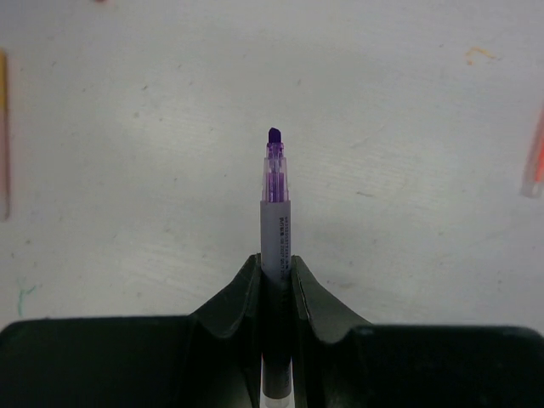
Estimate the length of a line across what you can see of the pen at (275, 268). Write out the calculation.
Actual span ≈ 1.0 cm
Edges: (262, 268), (290, 268)
Span in the image = 290 − 262 = 28 px
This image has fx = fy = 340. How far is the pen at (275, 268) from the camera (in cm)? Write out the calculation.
Depth = focal length × actual span ÷ span in the image = 340 × 1.0 ÷ 28 = 12.1 cm
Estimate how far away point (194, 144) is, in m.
0.22
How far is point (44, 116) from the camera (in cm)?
22.8
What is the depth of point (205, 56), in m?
0.22
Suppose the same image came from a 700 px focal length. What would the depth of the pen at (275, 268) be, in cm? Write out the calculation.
Depth = focal length × actual span ÷ span in the image = 700 × 1.0 ÷ 28 = 25.0 cm
